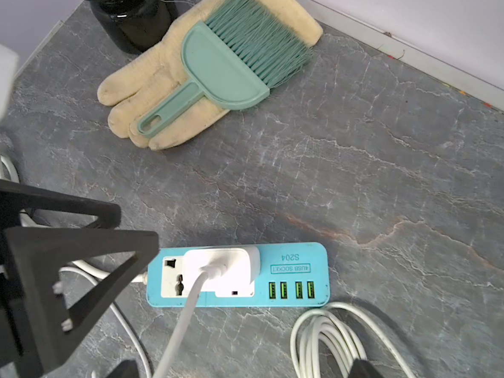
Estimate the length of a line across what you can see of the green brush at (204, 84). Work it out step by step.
True size ≈ 18.1 cm
Endpoints: (147, 137), (277, 19)
Size in pixels = √((277 − 147)² + (137 − 19)²) = 176 px
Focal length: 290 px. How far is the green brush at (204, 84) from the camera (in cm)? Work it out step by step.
Depth = focal length × true size / size in pixels = 290 × 18.1 / 176 = 29.8 cm
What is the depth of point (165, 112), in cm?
30.7
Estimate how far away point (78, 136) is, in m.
0.338
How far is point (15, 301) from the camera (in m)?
0.120
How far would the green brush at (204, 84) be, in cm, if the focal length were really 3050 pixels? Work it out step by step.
Depth = focal length × true size / size in pixels = 3050 × 18.1 / 176 = 313.7 cm
